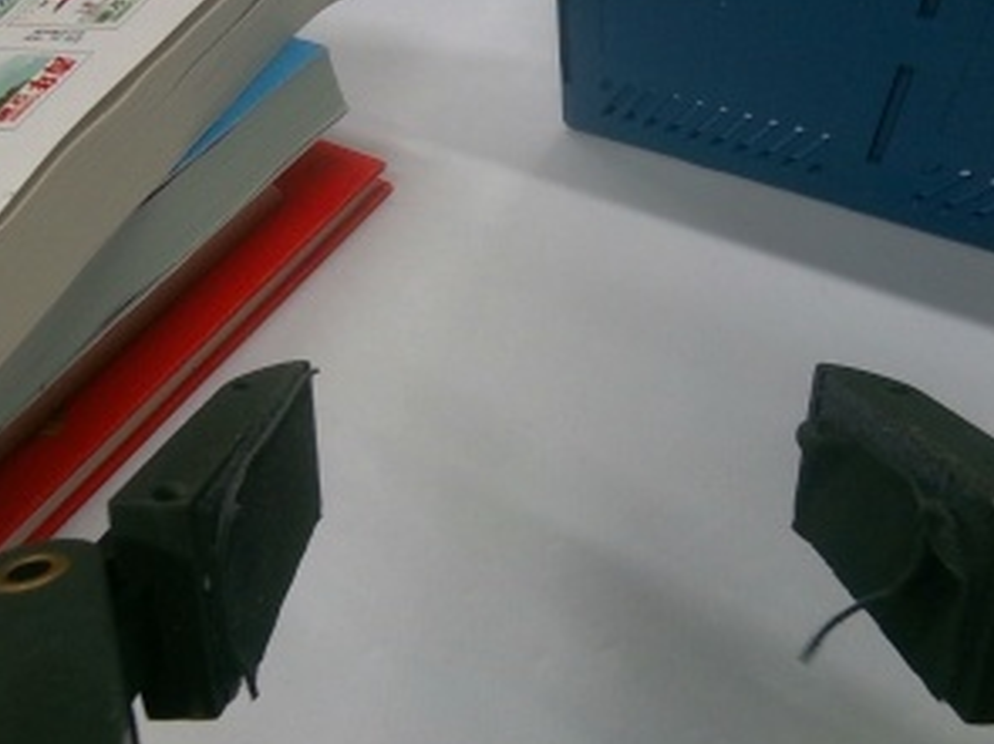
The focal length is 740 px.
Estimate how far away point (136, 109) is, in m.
0.143
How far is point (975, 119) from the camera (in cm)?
15.0
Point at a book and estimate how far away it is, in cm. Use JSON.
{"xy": [331, 190], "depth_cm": 19.8}
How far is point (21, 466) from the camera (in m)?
0.158
